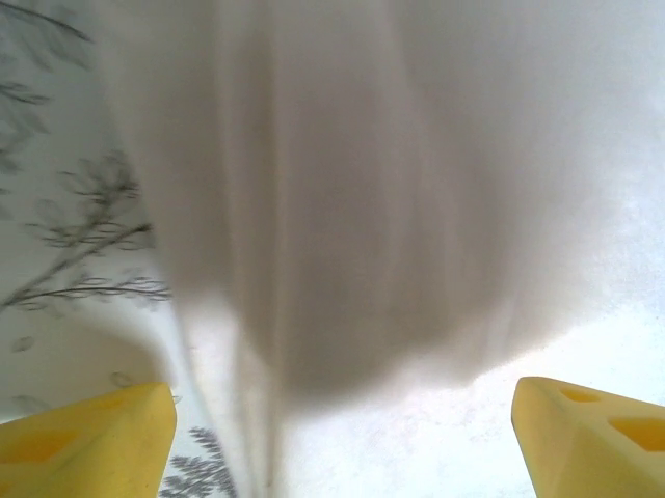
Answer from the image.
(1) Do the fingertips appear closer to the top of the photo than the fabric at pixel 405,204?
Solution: no
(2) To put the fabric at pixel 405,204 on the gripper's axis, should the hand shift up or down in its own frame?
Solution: up
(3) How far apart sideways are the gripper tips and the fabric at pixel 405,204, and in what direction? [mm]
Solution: 14 millimetres right
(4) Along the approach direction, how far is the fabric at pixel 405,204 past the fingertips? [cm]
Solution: 1.9 centimetres
